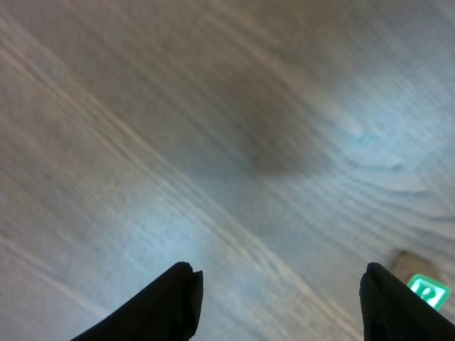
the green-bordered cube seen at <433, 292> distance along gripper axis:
8.8 centimeters
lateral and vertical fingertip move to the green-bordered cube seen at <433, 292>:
right 11.8 centimeters; down 10.2 centimeters
